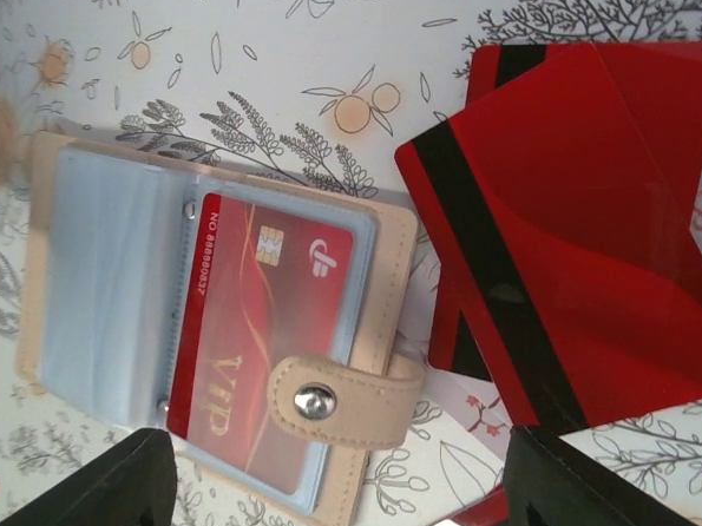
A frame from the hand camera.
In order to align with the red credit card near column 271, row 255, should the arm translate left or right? left
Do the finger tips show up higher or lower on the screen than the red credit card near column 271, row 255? lower
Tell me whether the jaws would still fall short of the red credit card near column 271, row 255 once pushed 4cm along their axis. yes
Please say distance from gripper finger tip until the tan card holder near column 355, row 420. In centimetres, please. 2.9cm
